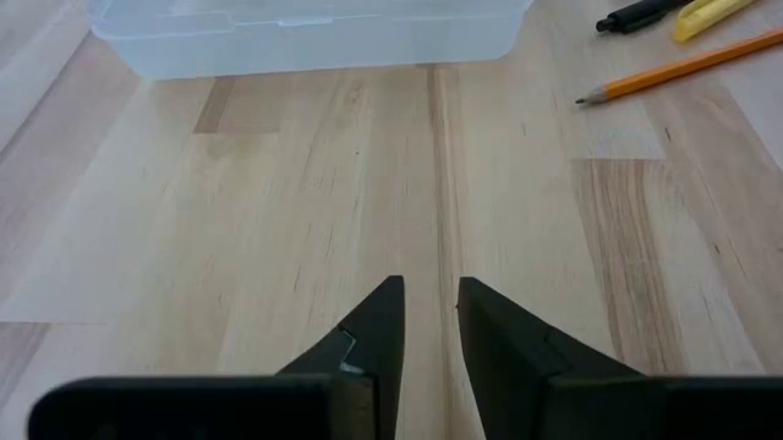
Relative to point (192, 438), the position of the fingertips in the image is higher.
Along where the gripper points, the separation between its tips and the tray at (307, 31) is 0.134 metres.
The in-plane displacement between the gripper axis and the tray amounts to 0.057 metres to the left and 0.080 metres up.
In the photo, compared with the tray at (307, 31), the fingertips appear lower.
